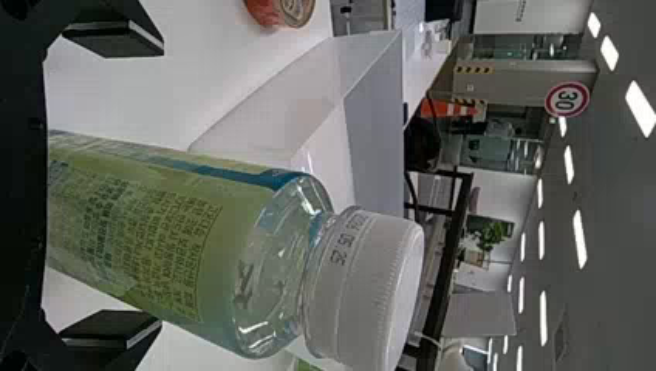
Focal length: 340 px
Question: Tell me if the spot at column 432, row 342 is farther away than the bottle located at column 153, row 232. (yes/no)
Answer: Yes

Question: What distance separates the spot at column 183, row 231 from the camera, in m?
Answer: 0.085 metres

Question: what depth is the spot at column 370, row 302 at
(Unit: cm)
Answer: 7.9 centimetres

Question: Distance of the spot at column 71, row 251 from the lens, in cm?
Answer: 10.0 centimetres

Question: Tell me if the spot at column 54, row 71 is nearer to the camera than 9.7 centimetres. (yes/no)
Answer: No

